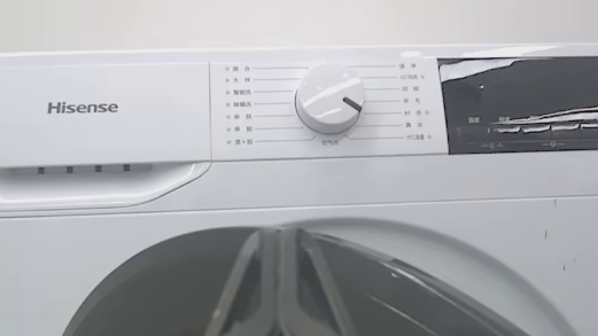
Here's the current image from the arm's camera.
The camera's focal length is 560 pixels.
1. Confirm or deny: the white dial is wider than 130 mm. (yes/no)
no
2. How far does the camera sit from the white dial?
443 mm
